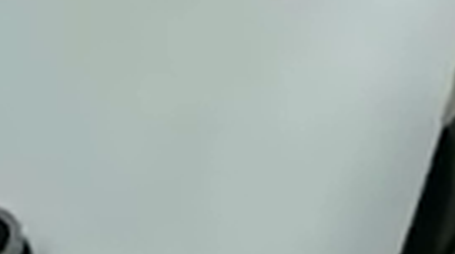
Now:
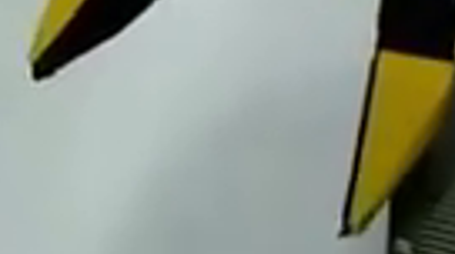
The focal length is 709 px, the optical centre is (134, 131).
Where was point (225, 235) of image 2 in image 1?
[272, 192]
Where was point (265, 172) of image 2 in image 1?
[321, 142]
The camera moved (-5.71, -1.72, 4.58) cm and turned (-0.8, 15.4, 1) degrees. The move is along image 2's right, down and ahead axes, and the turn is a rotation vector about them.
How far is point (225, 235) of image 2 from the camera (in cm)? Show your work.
Same point in image 1: (272, 192)
Lens distortion: small
With the camera's turn undone = (272, 192) rotated by (0.8, -15.4, -1) degrees = (81, 180)
Shift in x = 81 - 225 = -144 px
Pixels from centre = 81 - 134 = -53 px
Depth = (focal length · move right - pixels from centre · move ahead) / shift = (709 · (-5.71) - (-53) · 4.58) / (-144) = (-4048.39 - (-242.74)) / (-144) = -3805.65 / (-144) = 26.4 cm
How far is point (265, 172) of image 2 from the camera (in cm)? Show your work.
Same point in image 1: (321, 142)
Lens distortion: small
With the camera's turn undone = (321, 142) rotated by (0.8, -15.4, -1) degrees = (126, 130)
Shift in x = 126 - 265 = -139 px
Pixels from centre = 126 - 134 = -8 px
Depth = (focal length · move right - pixels from centre · move ahead) / shift = (709 · (-5.71) - (-8) · 4.58) / (-139) = (-4048.39 - (-36.64)) / (-139) = -4011.75 / (-139) = 28.9 cm
